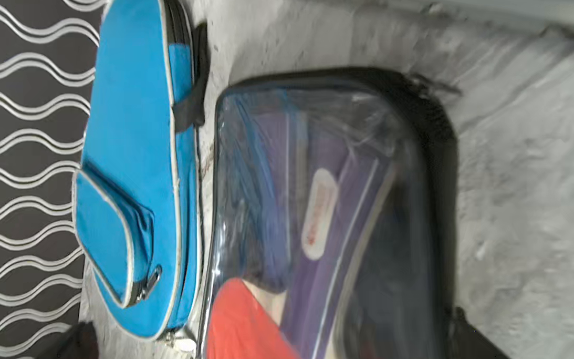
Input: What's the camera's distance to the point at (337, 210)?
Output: 0.161 m.
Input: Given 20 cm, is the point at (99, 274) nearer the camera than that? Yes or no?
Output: No.
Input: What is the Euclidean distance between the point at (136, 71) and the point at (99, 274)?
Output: 0.177 m.
